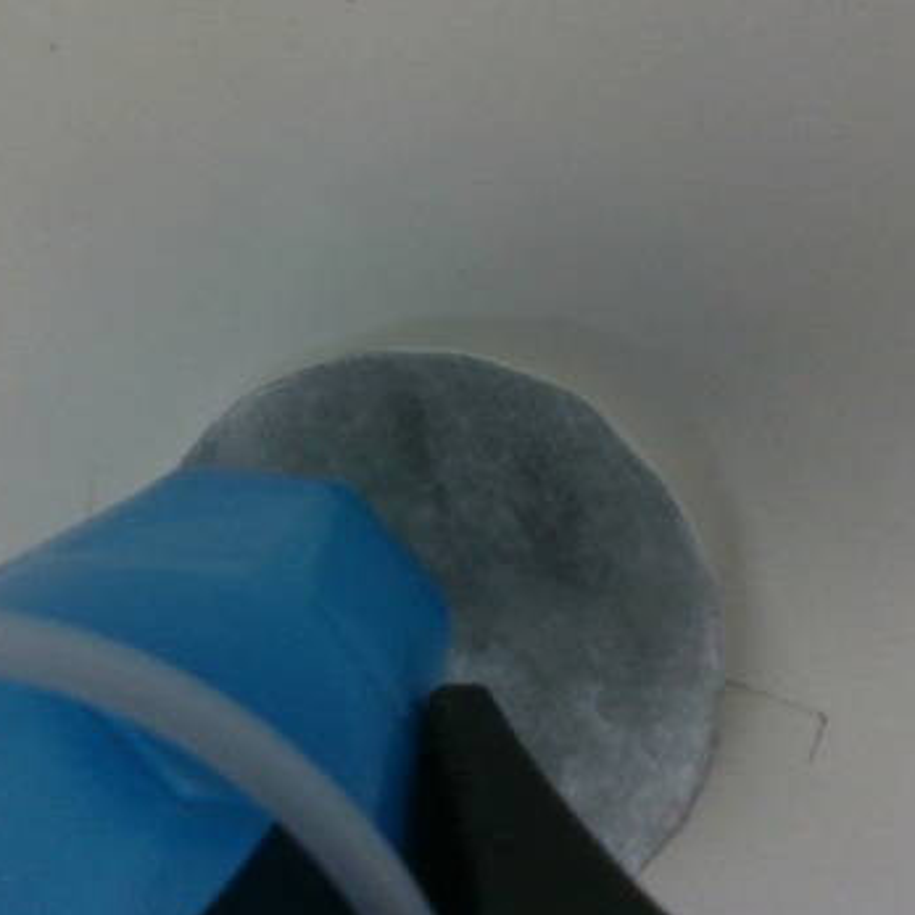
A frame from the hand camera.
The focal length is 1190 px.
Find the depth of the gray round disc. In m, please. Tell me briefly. 0.167 m or so.
